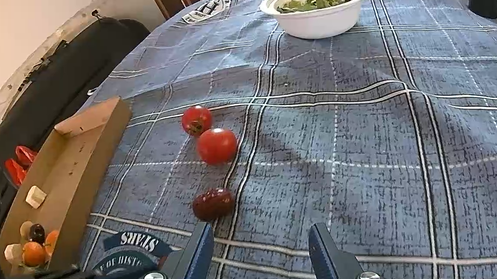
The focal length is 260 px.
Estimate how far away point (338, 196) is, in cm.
17.2
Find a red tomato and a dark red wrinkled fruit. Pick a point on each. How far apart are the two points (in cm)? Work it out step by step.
Red tomato: at (215, 146), depth ≈ 21.9 cm
Dark red wrinkled fruit: at (215, 203), depth ≈ 19.0 cm
Gap across the image ≈ 4.4 cm
Depth gap = 21.9 - 19.0 = 2.9 cm
Straight-line distance = sqrt(gap across the image^2 + depth gap^2) = sqrt(4.4^2 + 2.9^2) = 5.3 cm
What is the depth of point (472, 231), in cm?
12.0
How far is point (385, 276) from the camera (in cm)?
12.9
